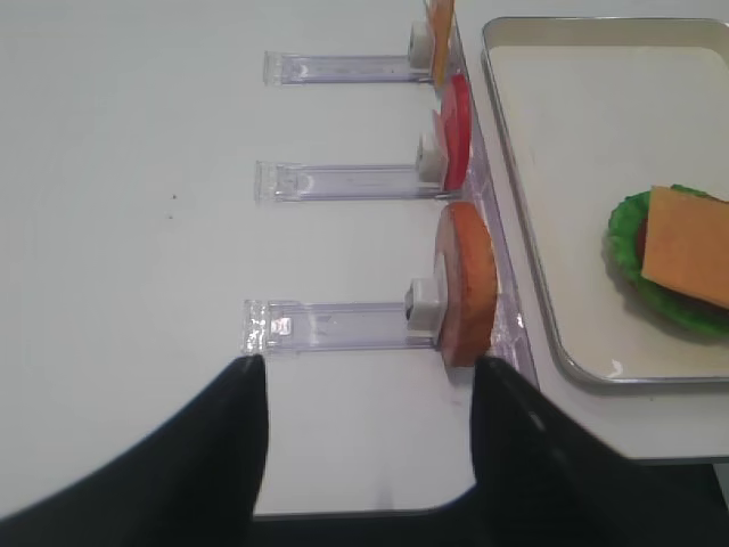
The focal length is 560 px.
* **pixel (120, 67) distance from viewpoint:** 20 in
* **pixel (286, 443) camera distance:** 13 in
* **dist pixel (120, 67) to pixel (441, 261):** 14 in
* **pixel (26, 489) distance from lens:** 12 in
* **measured distance pixel (420, 528) to pixel (286, 443):** 3 in
* **farther from lens, pixel (488, 192) or pixel (420, 528):** pixel (488, 192)
* **dist pixel (26, 489) to pixel (431, 154):** 13 in
* **pixel (441, 261) depth (from camera):** 13 in
